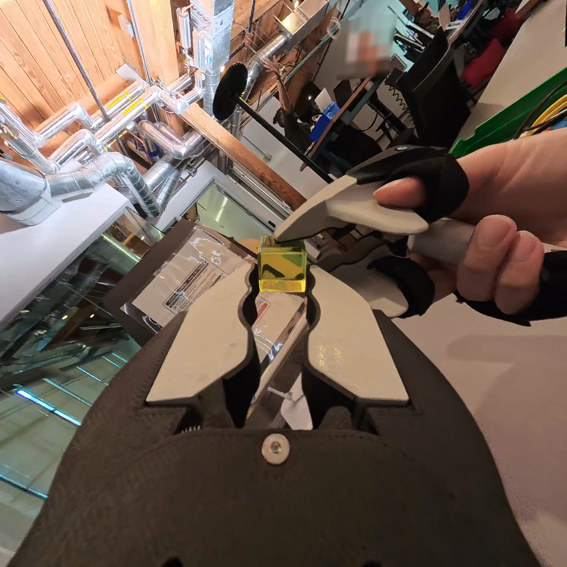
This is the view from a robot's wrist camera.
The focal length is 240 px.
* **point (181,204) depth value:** 155.0 inches
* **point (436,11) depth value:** 148.4 inches
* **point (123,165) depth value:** 95.5 inches
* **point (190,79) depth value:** 106.5 inches
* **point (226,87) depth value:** 67.5 inches
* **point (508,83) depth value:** 32.9 inches
